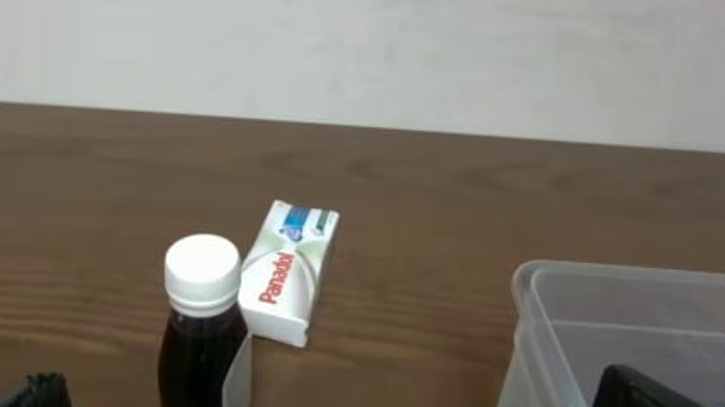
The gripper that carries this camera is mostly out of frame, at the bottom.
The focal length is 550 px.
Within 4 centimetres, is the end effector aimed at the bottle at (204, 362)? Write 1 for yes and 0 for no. 0
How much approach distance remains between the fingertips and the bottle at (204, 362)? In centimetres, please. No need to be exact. 10 centimetres in the pointing direction.
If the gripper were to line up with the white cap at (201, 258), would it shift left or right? Left, that's it.
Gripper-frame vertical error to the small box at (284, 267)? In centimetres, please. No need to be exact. It's 12 centimetres down in the gripper's frame.
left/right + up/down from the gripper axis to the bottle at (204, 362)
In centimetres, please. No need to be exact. Shift 5 centimetres left and 8 centimetres down.
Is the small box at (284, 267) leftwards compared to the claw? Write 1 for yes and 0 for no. 1
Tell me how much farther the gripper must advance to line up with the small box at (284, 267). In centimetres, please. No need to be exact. 22 centimetres or so.
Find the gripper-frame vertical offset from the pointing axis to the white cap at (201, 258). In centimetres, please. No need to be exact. Shift 4 centimetres down.
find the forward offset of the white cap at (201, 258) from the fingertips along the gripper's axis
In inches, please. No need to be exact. Around 5 inches to go.
